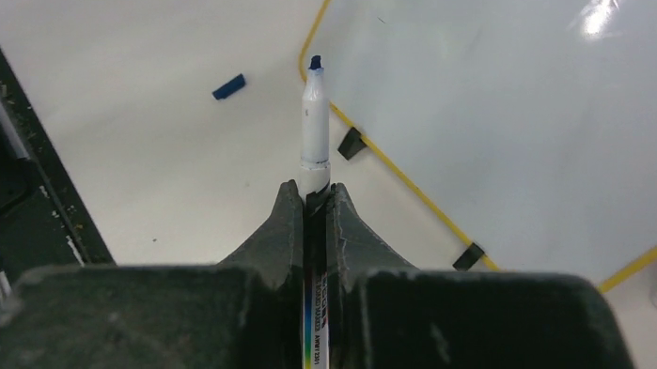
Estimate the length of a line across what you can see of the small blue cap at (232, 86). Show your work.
Actual size ≈ 4.1 cm
Endpoints: (215, 98), (245, 78)
Size in the image = sqrt((245 - 215)^2 + (98 - 78)^2) = 36 px
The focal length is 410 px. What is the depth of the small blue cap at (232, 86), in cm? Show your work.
Depth = focal length * actual size / size in the image = 410 * 4.1 / 36 = 46.7 cm
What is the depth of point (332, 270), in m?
0.075
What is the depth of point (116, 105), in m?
0.468
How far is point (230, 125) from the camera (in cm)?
45.2
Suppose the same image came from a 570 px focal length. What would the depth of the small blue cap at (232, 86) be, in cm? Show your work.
Depth = focal length * actual size / size in the image = 570 * 4.1 / 36 = 64.9 cm
